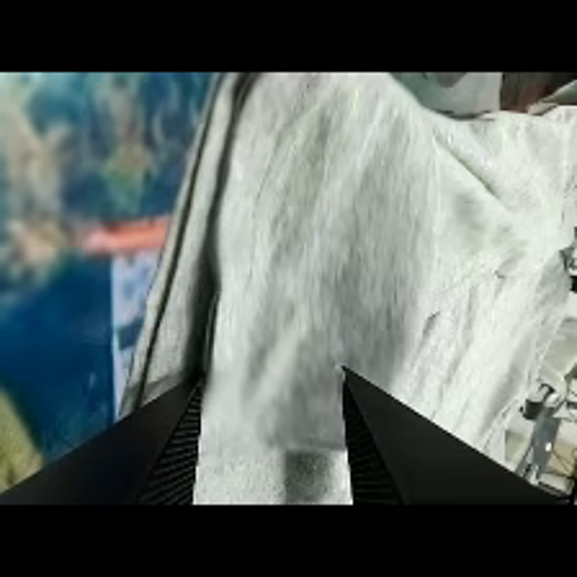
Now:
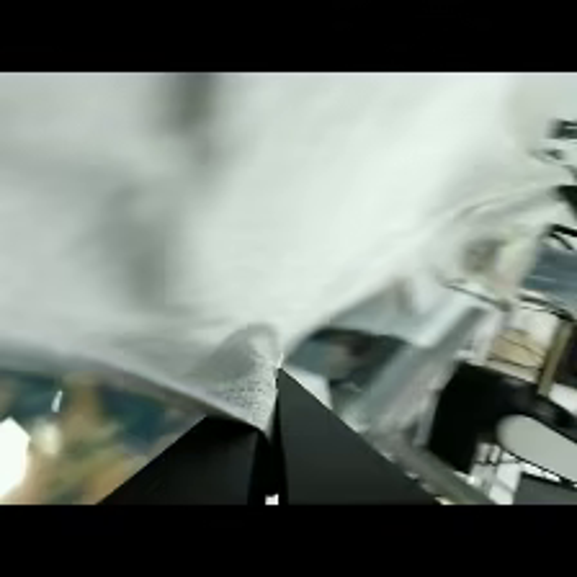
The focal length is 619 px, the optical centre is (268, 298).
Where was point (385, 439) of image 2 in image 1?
out of view
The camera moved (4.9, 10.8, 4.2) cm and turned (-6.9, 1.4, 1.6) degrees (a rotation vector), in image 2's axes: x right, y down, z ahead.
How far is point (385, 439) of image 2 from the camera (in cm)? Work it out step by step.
Same point in image 1: out of view, so can't triangulate
Depth: about 66.5 cm
